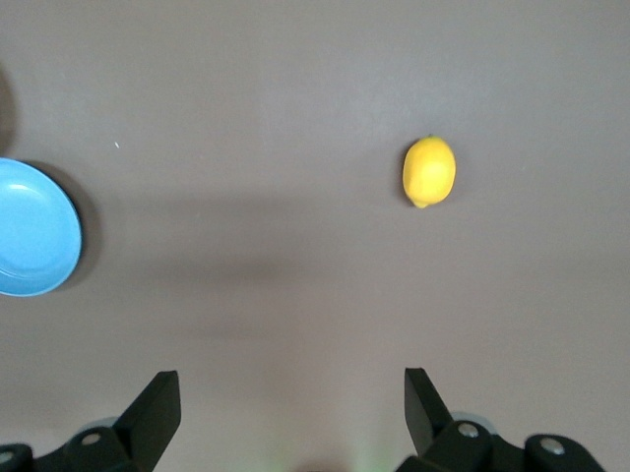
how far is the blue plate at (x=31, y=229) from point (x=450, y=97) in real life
approx. 23.9 inches
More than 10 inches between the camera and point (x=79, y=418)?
yes
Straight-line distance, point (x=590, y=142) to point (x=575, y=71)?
approx. 3.7 inches
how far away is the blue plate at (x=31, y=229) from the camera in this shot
approx. 21.2 inches
